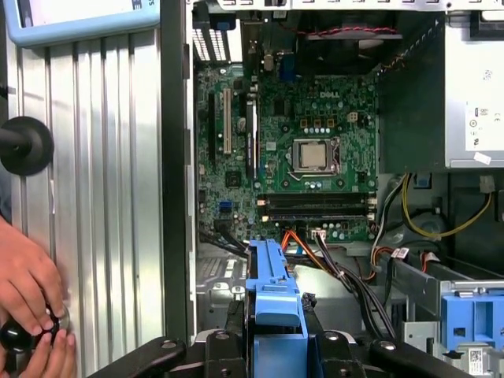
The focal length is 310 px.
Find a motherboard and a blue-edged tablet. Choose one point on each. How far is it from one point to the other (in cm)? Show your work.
Motherboard: at (286, 151), depth ≈ 42.5 cm
Blue-edged tablet: at (37, 23), depth ≈ 41.0 cm
Offset in the image plane ≈ 37.3 cm
Depth offset = 42.5 - 41.0 = 1.5 cm
Total distance = sqrt(offset in the image plane^2 + depth offset^2) = sqrt(37.3^2 + 1.5^2) = 37.3 cm
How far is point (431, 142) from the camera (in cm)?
30.8
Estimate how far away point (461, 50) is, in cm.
28.3
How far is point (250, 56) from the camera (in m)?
0.392
